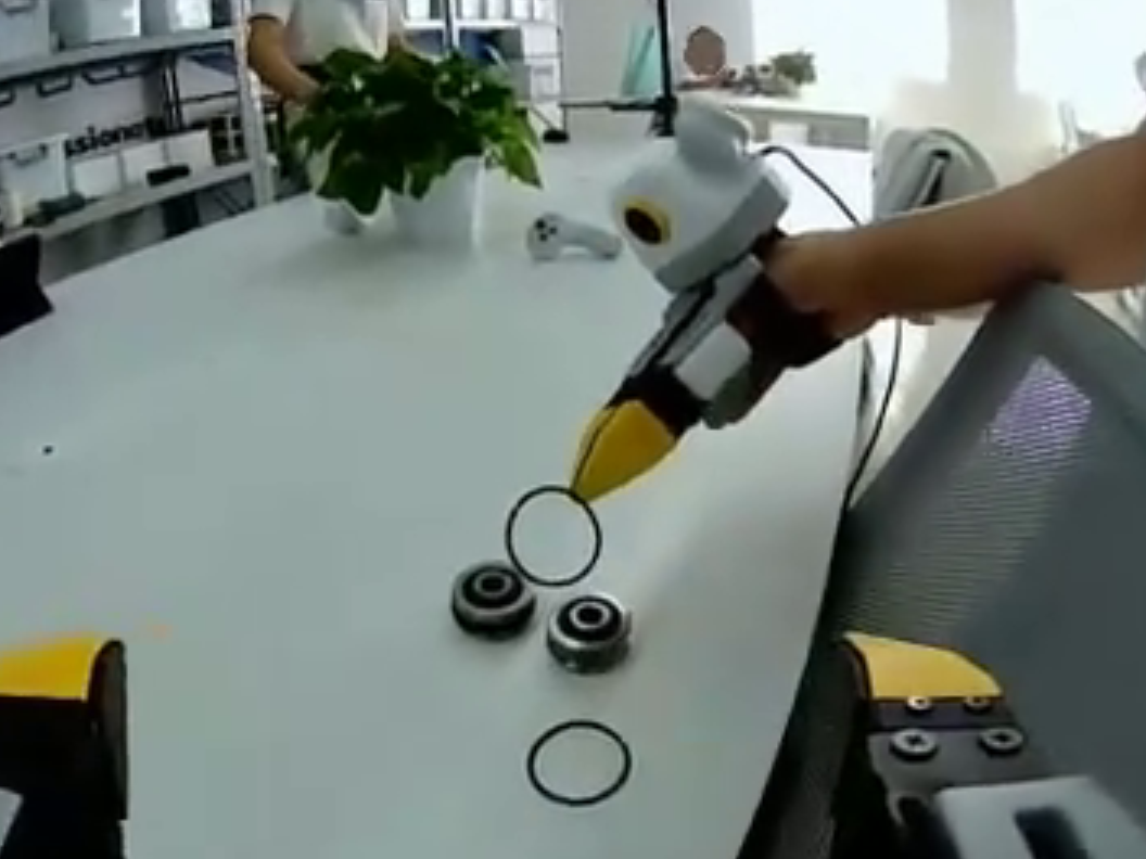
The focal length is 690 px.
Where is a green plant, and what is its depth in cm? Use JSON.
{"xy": [398, 122], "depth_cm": 90.5}
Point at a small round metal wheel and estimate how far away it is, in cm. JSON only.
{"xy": [587, 632], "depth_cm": 30.1}
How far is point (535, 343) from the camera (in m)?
0.66
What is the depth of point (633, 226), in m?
0.34
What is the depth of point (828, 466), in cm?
43.4
